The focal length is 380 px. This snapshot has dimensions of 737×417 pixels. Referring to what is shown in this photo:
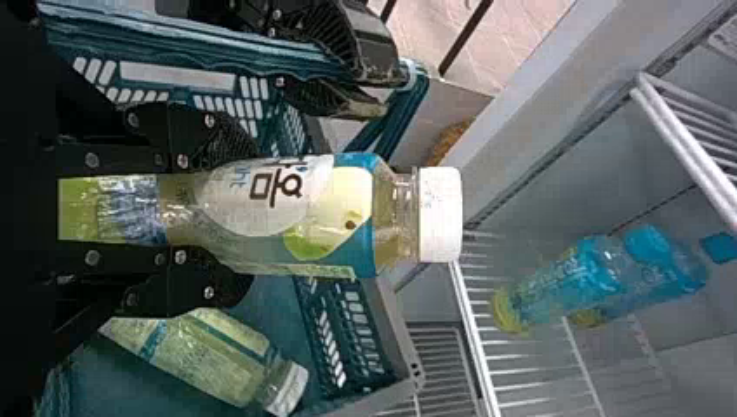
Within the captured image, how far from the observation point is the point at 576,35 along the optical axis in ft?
1.022

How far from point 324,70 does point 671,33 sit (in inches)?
12.34

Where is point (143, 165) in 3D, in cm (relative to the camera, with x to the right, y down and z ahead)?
(-7.6, -1.3, 12.4)

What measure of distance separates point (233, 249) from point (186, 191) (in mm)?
32

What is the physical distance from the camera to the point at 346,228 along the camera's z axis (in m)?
0.140

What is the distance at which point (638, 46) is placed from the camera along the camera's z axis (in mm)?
315

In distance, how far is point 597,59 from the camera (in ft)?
1.056

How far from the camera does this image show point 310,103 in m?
0.184

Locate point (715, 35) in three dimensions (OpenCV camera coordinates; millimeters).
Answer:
(288, -145, 317)

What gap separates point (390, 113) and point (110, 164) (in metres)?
0.154

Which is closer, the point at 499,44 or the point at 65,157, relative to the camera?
the point at 65,157

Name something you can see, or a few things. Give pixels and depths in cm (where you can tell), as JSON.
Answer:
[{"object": "basket", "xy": [343, 334]}, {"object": "white-capped bottle", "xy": [317, 216], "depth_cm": 14.2}]

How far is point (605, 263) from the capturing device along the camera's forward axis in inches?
14.13

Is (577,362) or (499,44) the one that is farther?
(499,44)

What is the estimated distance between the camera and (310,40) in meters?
0.171

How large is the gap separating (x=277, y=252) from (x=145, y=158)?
0.057 metres

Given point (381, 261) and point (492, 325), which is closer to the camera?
point (381, 261)

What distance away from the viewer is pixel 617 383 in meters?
0.529
